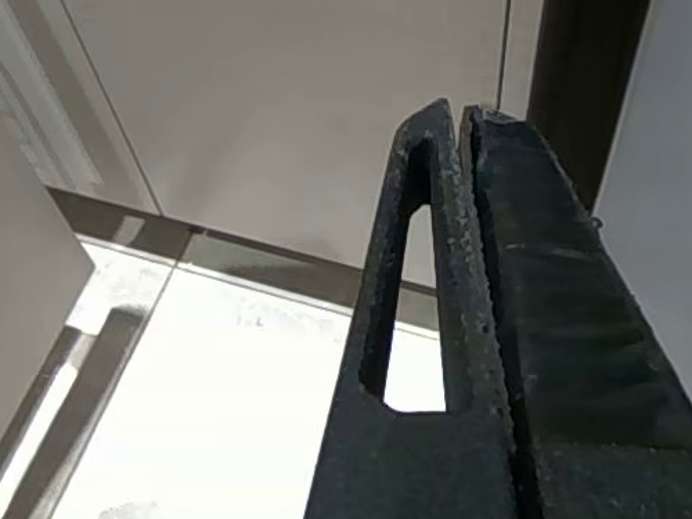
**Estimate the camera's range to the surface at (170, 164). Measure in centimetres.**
about 81.7 centimetres

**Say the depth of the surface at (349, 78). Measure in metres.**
about 0.621 metres

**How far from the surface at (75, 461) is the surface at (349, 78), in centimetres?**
about 50.9 centimetres

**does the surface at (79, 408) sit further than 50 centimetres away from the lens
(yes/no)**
yes

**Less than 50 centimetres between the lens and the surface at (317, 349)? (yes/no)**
no

